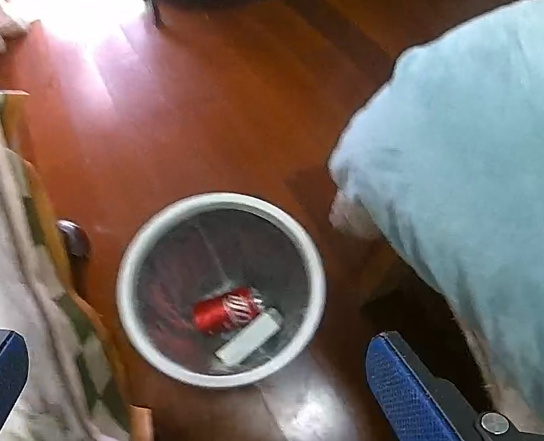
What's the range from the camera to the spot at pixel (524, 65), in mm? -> I'd say 265 mm.
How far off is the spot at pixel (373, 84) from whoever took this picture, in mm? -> About 991 mm.
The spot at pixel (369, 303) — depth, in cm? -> Roughly 74.8 cm from the viewpoint.
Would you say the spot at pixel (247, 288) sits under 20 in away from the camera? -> no
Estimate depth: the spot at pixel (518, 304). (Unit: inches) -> The spot at pixel (518, 304) sits about 9.2 in away.
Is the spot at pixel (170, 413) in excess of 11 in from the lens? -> yes
